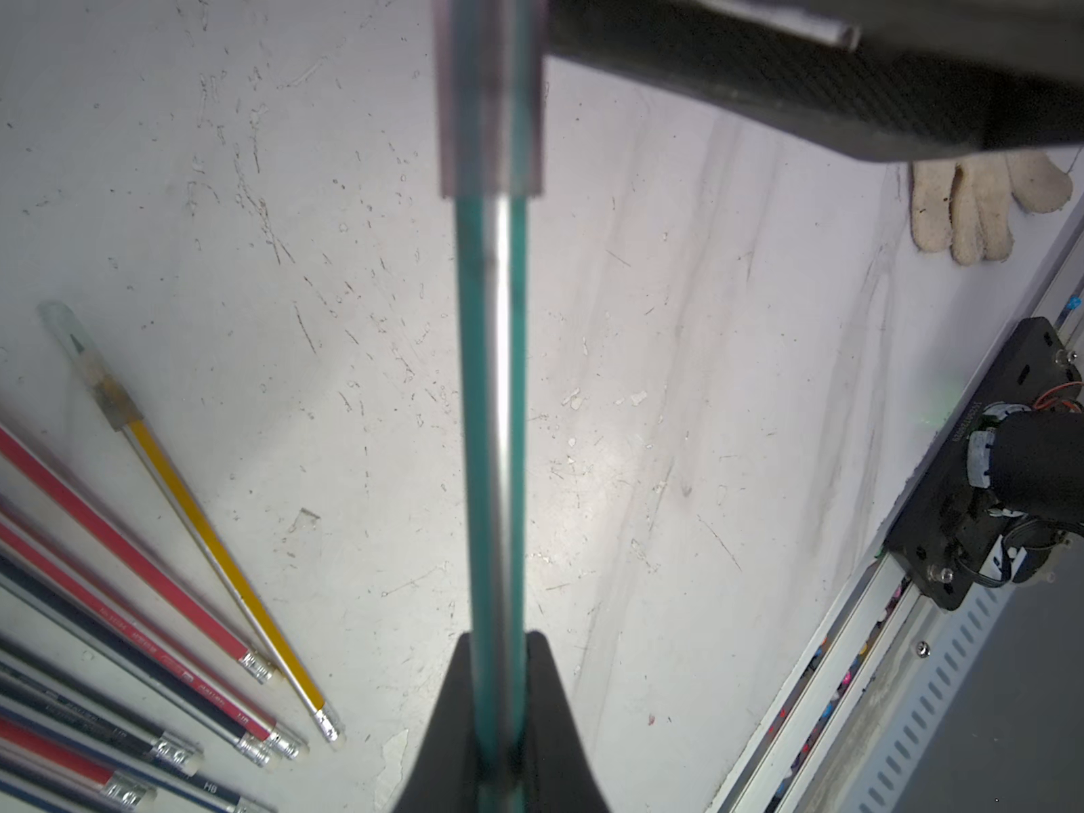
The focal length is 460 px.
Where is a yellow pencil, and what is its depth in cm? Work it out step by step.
Location: (112, 399)
Edge pixels: (48, 302), (339, 739)
Span in the image = sqrt((339 - 48)^2 + (739 - 302)^2) = 525 px
Actual span: about 20.3 cm
Depth = focal length * actual span / span in the image = 460 * 20.3 / 525 = 17.8 cm
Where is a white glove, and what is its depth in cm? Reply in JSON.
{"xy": [961, 190], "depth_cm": 29.5}
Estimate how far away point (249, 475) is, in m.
0.192
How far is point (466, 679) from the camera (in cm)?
7.1
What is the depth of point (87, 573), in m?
0.176
